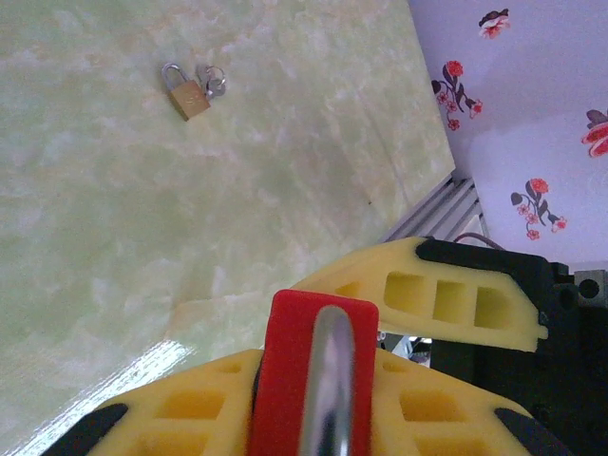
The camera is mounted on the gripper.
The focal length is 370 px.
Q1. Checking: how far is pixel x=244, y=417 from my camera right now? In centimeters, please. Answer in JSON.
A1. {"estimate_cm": 6.1}

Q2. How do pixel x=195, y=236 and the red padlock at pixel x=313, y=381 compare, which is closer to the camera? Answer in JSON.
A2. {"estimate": "red padlock at pixel x=313, y=381"}

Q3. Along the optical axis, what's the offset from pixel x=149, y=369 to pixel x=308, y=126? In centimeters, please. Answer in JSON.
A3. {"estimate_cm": 13.6}

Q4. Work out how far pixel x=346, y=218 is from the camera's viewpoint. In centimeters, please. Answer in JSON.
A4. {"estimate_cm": 42.2}

